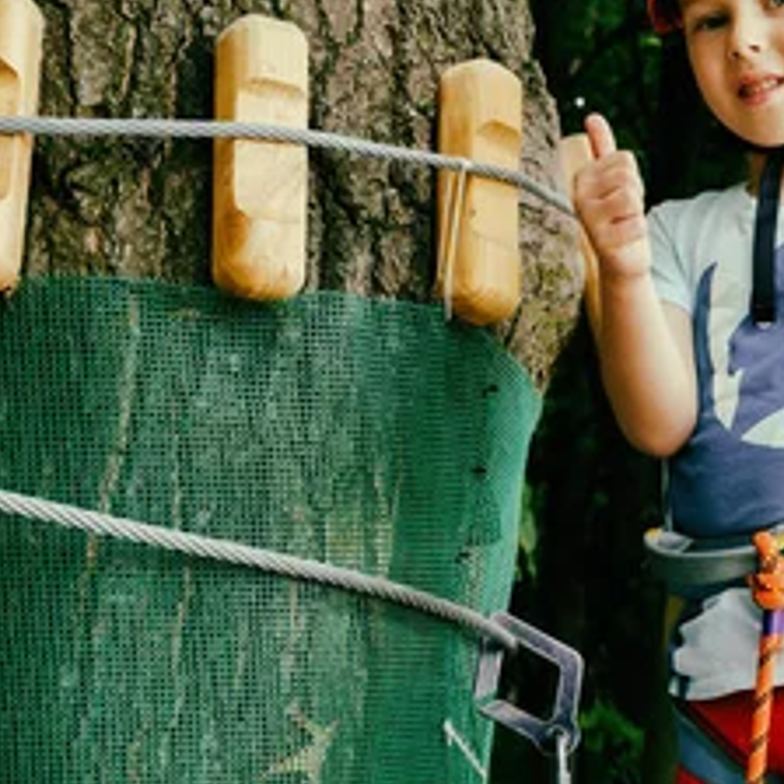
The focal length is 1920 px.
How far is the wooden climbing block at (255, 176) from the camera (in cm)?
171.7
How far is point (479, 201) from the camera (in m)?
1.869
